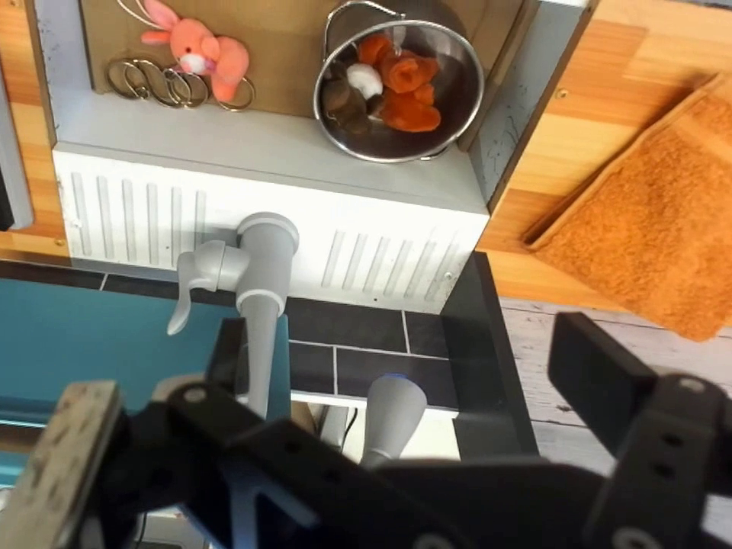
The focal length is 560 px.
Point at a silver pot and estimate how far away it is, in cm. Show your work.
Position in the image: (420, 24)
Edges: (316, 81), (483, 81)
Size in the image = 483 - 316 = 167 px
True size ≈ 11.6 cm
Distance = focal length × true size / size in the image = 560 × 11.6 / 167 = 38.9 cm
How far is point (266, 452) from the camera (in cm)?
8.9
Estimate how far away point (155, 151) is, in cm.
41.2
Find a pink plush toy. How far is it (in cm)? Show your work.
Position in the image: (210, 56)
Edges: (151, 30), (242, 77)
Size in the image = √((242 - 151)² + (77 - 30)²) = 102 px
True size ≈ 7.7 cm
Distance = focal length × true size / size in the image = 560 × 7.7 / 102 = 42.3 cm
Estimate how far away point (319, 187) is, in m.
0.41
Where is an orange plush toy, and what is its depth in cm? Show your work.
Position in the image: (410, 115)
Edges: (389, 39), (425, 131)
Size in the image = √((425 - 389)² + (131 - 39)²) = 99 px
True size ≈ 7.1 cm
Distance = focal length × true size / size in the image = 560 × 7.1 / 99 = 40.2 cm
